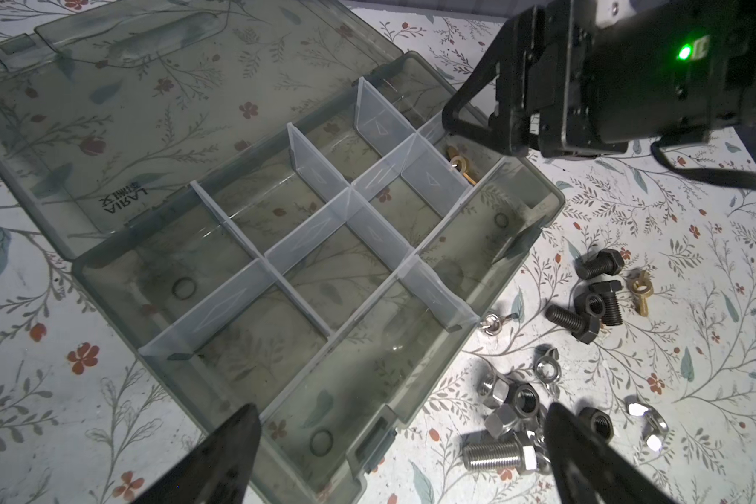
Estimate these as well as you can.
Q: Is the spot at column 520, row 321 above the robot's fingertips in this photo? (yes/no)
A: Yes.
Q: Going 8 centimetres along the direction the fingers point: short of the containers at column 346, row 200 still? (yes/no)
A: Yes.
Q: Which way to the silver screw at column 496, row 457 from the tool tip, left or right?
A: Right.
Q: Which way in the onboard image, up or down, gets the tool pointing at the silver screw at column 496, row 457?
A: Down.
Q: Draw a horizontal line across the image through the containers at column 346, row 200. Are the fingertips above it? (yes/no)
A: No.
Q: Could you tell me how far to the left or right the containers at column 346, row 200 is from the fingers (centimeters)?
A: Left: 3.9 centimetres.
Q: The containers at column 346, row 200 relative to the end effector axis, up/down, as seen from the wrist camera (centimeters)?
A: Up: 2.8 centimetres.
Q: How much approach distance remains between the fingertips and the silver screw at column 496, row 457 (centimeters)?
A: Around 6.1 centimetres.
